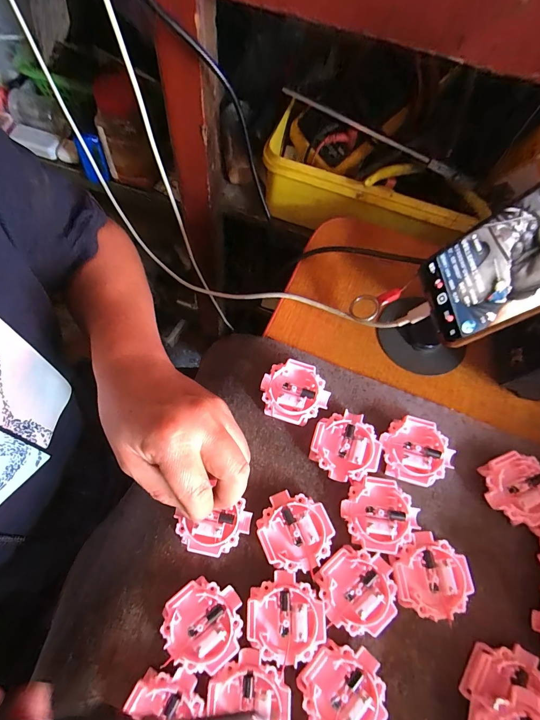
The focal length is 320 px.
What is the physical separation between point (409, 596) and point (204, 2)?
477 mm

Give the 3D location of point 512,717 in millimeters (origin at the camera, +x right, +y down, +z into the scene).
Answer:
(143, 215, 175)

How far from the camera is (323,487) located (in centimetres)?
24.9

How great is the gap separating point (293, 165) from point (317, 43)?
12.1 cm

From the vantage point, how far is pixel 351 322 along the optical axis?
327 millimetres

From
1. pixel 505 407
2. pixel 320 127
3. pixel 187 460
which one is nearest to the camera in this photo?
pixel 187 460

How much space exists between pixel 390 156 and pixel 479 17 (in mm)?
180

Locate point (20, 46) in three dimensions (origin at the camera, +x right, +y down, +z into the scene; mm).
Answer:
(-435, -517, 598)

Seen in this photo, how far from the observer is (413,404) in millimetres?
295

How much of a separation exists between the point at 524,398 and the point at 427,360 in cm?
8.7

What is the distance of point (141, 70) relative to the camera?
34.8cm

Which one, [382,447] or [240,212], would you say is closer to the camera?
[382,447]

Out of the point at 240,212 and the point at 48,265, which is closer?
the point at 48,265

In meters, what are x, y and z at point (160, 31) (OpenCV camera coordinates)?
(-0.094, -0.255, 0.301)

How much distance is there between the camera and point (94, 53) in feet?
1.70

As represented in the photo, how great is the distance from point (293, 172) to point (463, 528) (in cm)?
38.6

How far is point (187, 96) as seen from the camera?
13.64 inches

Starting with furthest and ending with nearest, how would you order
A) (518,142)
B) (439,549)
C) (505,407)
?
(518,142) → (505,407) → (439,549)

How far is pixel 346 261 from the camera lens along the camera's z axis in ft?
1.15

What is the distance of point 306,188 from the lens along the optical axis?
16.29 inches

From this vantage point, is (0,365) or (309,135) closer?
(0,365)

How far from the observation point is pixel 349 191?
0.40 meters

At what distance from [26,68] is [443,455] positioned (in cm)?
88.8
